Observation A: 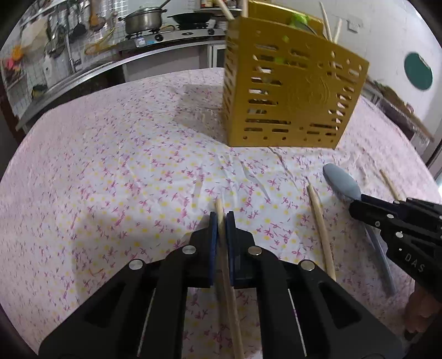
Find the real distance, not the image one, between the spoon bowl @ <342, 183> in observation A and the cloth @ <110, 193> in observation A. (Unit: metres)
Around 0.225 m, point to point.
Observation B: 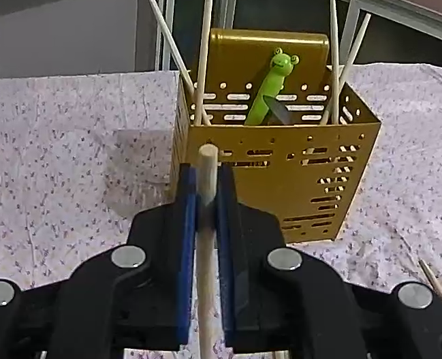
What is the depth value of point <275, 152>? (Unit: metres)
The depth is 0.303 m.
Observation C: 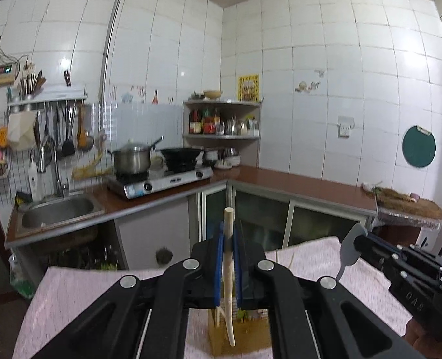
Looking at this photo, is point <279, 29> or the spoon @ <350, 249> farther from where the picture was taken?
Looks like point <279, 29>.
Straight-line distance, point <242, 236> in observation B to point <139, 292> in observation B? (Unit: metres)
Around 0.026 m.
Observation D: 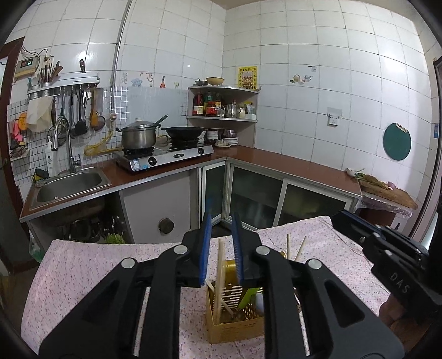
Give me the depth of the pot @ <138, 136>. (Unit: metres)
Its depth is about 0.970 m.
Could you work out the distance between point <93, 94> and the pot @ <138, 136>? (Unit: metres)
approx 0.535 m
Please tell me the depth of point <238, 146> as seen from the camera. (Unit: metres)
That's 1.903 m.
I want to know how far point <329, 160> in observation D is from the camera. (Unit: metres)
Point <329, 160> in observation D sits about 1.384 m away.
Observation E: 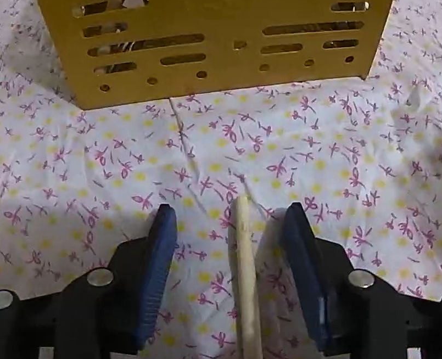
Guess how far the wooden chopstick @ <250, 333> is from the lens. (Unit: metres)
0.103 m from the camera.
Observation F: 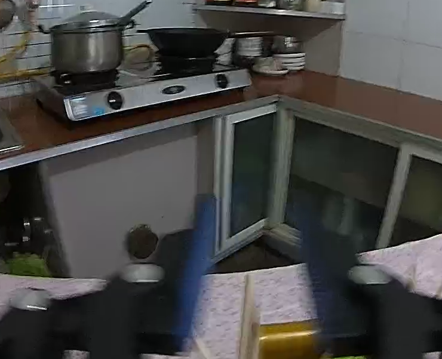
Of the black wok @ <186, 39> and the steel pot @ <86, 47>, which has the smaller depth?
Pretty sure it's the steel pot.
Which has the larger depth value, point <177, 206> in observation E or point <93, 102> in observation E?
Probably point <93, 102> in observation E.
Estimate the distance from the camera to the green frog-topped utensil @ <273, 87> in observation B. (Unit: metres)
Its depth is about 0.329 m.
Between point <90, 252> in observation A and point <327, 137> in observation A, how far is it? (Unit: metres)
I'd say 0.272 m.
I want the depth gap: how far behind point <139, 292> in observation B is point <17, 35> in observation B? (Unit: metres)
Point <17, 35> in observation B sits 0.874 m further back.
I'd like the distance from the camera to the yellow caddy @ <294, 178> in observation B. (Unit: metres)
Looks like 0.325 m.
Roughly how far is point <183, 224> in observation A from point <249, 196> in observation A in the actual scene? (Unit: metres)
0.057 m
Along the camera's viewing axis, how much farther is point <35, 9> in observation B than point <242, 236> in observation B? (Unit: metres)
Just about 0.868 m.
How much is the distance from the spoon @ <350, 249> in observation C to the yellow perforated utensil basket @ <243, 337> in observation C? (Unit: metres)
That's roughly 0.236 m.
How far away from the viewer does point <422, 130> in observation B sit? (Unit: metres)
Depth: 0.549 m.
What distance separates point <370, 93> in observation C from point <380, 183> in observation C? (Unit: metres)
It comes to 0.749 m.
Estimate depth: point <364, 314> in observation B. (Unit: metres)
0.076 m, roughly.
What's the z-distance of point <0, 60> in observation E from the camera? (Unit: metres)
Roughly 0.170 m from the viewpoint.
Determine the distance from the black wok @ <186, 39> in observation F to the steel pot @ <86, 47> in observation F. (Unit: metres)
Around 0.378 m, point to point.
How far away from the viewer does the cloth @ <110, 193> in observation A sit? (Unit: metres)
Approximately 0.131 m.
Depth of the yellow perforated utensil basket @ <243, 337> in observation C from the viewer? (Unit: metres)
0.262 m.
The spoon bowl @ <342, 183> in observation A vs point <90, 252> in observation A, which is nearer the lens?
I'd say point <90, 252> in observation A.
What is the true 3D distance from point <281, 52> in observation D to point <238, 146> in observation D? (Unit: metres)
Looks like 1.197 m.
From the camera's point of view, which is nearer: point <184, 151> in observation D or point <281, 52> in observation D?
Point <184, 151> in observation D is the nearer one.
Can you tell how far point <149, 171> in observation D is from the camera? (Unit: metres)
I'd say 0.963 m.
